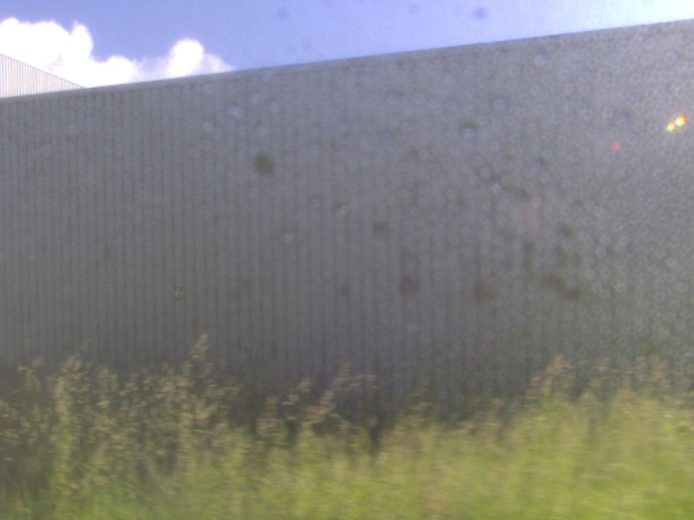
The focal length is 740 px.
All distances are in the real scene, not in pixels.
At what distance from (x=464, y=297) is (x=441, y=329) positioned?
0.44 meters

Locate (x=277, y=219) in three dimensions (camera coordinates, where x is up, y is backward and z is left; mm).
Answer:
(492, -9786, 902)

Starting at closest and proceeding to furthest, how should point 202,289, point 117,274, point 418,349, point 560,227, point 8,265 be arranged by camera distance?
point 560,227, point 418,349, point 202,289, point 117,274, point 8,265

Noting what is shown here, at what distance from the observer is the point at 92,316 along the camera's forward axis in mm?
11181

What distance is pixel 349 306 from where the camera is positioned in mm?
9226

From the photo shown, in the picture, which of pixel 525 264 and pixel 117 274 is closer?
pixel 525 264

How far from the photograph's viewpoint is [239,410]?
594cm

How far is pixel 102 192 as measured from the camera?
1126cm

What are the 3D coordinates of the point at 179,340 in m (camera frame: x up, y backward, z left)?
(-1.09, -10.37, 2.34)

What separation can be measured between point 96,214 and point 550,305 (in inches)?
268

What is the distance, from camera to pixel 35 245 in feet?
38.7

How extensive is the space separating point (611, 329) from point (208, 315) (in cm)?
527

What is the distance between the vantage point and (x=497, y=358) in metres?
8.33

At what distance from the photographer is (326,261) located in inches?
370

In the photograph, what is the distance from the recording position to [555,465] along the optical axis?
5.12 m

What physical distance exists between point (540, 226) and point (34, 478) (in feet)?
18.4

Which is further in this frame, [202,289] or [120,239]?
[120,239]

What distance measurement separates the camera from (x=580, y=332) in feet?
26.0

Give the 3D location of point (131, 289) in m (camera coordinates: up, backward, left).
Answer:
(-0.42, -10.87, 3.13)

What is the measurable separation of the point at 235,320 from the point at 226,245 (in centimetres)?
98

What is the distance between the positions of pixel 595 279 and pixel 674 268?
77 cm

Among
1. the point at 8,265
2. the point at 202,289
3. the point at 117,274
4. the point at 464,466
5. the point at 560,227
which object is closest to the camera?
the point at 464,466

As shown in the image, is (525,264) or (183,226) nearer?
(525,264)
